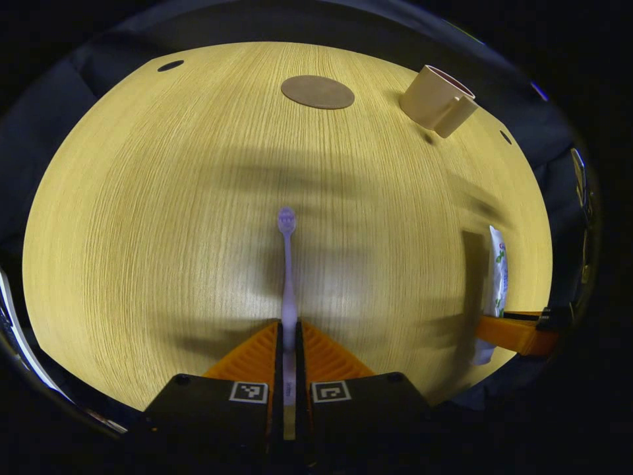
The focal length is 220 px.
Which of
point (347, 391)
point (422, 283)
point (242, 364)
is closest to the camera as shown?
point (347, 391)

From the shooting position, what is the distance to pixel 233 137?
7.19 inches

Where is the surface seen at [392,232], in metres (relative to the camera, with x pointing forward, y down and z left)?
(0.196, -0.006, -0.075)

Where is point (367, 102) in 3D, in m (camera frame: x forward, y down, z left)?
(0.244, -0.226, -0.083)

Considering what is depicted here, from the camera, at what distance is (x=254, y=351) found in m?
0.103

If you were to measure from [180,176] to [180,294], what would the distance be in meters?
0.125

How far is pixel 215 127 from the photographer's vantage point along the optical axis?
18.1 cm

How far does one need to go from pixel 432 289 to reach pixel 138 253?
0.296 metres

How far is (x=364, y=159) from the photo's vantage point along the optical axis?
0.688 feet

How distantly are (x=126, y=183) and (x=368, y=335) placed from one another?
30.0cm

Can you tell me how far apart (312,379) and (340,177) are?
0.188 m

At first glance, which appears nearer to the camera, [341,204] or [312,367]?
[312,367]

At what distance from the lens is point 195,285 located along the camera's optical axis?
14.6 centimetres

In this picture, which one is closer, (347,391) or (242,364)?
(347,391)

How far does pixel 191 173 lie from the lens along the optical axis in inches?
6.50

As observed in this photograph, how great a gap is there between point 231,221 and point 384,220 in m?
0.142

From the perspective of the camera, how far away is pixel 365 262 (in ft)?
0.600

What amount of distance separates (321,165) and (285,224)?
0.082 metres

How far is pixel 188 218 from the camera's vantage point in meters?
0.156

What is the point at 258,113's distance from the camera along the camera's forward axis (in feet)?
0.645

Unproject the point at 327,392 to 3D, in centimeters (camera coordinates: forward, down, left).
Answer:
(6.2, 7.1, -0.7)

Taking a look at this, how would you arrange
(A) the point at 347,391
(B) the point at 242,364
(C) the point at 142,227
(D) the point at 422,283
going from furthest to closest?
(D) the point at 422,283
(C) the point at 142,227
(B) the point at 242,364
(A) the point at 347,391

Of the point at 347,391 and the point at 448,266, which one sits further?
the point at 448,266
